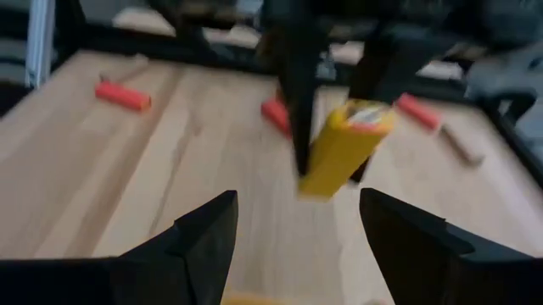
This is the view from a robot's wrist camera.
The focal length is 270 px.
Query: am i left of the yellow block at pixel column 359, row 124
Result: yes
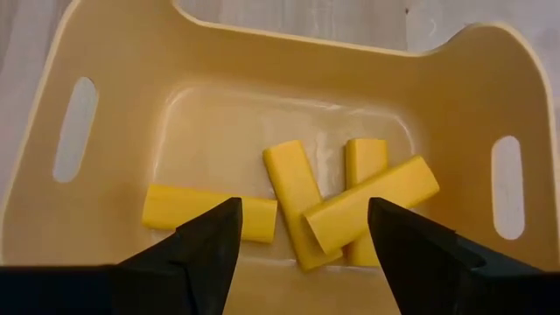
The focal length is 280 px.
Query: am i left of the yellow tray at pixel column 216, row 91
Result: no
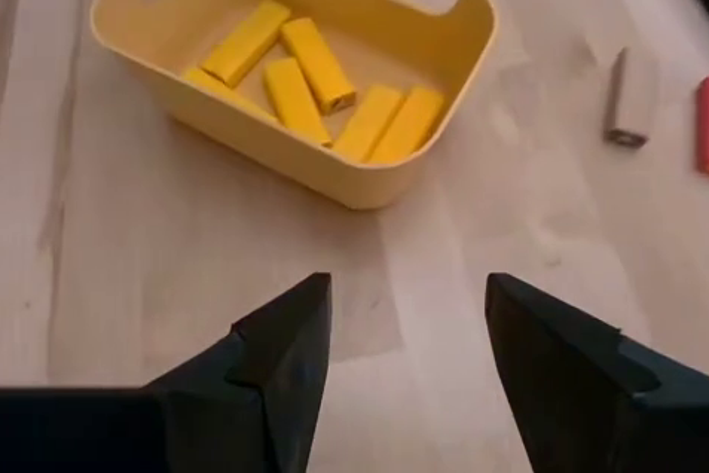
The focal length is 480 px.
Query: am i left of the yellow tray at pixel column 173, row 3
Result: no
